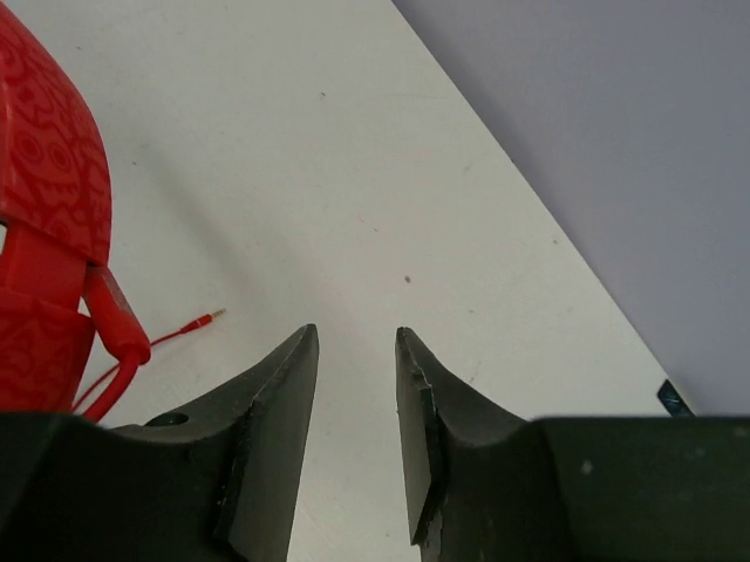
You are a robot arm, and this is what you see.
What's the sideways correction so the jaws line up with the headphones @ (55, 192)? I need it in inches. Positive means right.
-2.4
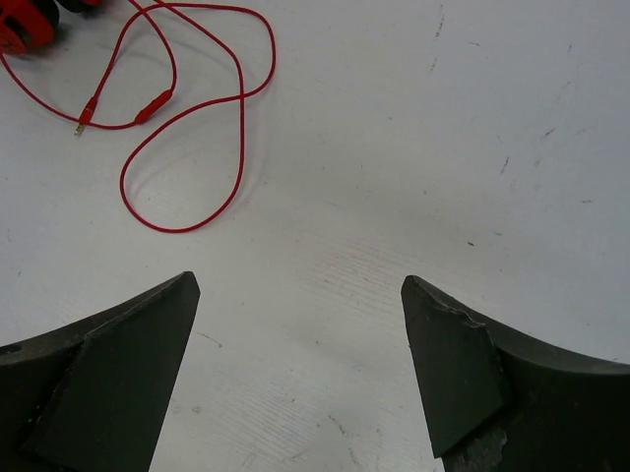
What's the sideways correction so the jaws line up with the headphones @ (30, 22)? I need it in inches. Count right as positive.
-9.6
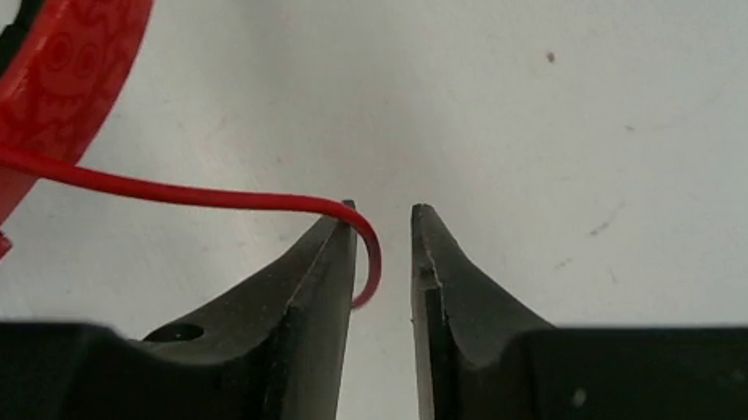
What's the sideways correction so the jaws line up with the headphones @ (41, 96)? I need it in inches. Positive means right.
-2.0
